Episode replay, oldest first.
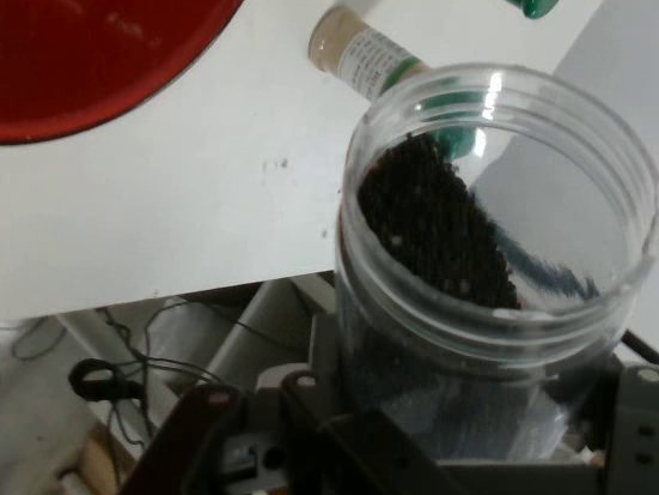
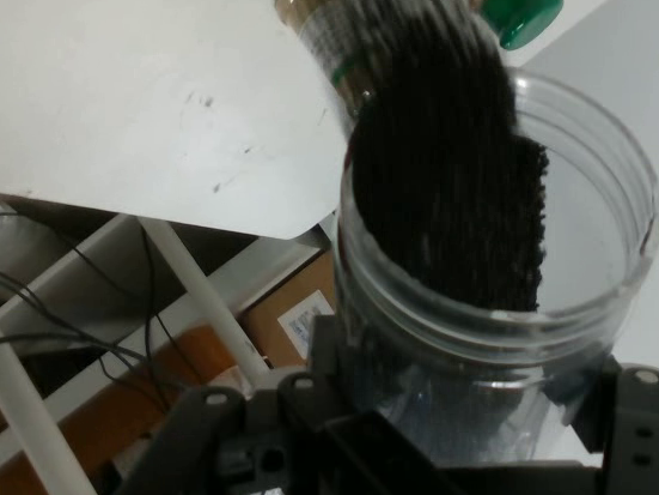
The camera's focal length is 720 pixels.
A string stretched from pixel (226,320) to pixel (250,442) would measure 1061mm.
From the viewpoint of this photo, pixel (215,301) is 1194mm away.
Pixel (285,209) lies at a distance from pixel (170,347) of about 611mm.
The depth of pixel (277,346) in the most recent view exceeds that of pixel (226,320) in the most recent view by 194mm.
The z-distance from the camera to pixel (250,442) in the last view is 134mm.
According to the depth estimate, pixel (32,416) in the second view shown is 766mm from the camera.
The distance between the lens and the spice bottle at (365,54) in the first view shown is 393mm.
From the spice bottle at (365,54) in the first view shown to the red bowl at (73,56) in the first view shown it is 187mm.
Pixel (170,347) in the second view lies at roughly 1247mm from the camera.
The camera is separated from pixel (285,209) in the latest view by 722mm.
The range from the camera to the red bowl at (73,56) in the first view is 243mm.
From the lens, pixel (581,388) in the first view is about 150mm away.
